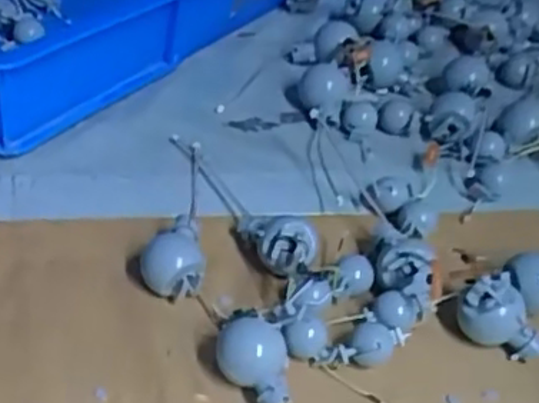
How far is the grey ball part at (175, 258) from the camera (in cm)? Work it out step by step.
Endpoints: (178, 217), (178, 298)
Physical size: about 4.7 cm
Size in pixels = 298 - 217 = 81 px
Focal length: about 830 px
Distance from the camera = focal length * physical size / size in pixels = 830 * 4.7 / 81 = 48.2 cm
